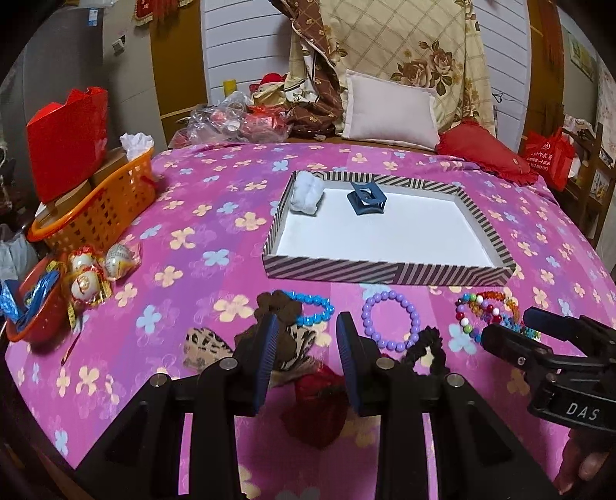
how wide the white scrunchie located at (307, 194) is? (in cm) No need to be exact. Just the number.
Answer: 5
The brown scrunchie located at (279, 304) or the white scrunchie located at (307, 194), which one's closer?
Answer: brown scrunchie
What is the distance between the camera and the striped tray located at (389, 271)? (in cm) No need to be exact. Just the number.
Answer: 25
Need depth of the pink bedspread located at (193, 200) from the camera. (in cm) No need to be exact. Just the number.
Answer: 43
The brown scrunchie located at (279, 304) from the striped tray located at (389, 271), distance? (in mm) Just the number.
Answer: 122
